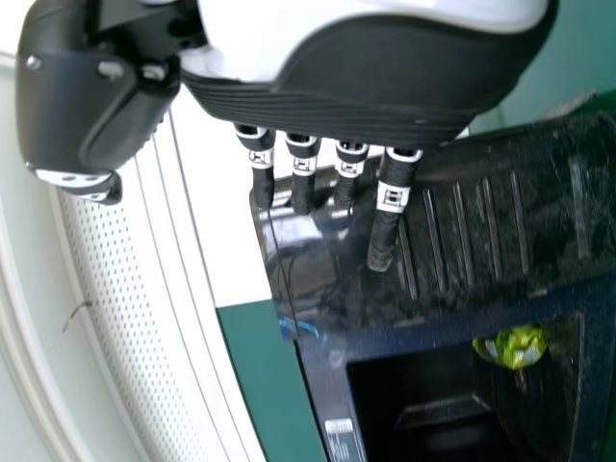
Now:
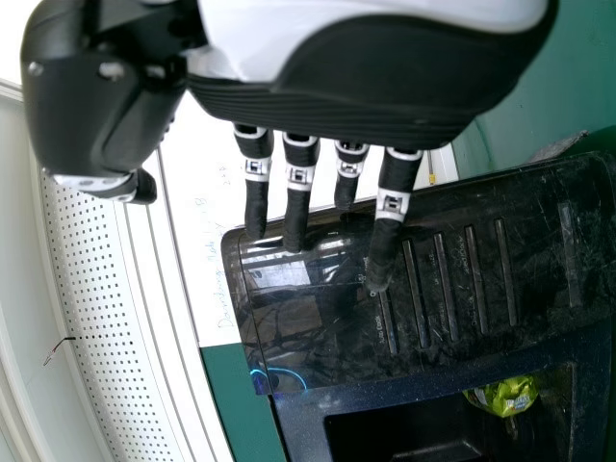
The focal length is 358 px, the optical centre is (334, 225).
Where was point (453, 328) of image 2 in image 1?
[470, 274]
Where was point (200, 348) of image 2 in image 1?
[217, 308]
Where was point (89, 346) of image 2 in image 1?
[105, 310]
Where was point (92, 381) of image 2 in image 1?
[109, 344]
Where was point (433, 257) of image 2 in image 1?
[451, 206]
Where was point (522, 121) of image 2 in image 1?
[533, 81]
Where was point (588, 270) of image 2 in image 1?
[596, 224]
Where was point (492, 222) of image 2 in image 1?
[507, 174]
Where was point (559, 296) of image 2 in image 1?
[569, 247]
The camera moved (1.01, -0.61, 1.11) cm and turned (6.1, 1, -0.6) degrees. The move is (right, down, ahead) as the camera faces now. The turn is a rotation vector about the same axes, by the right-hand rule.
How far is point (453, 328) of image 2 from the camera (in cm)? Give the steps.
In image 1: (470, 274)
Lens distortion: too large to triangulate
Depth by eye ≈ 19.3 cm
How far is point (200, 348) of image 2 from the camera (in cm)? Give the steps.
In image 1: (217, 308)
Lens distortion: too large to triangulate
Depth by eye ≈ 65.7 cm
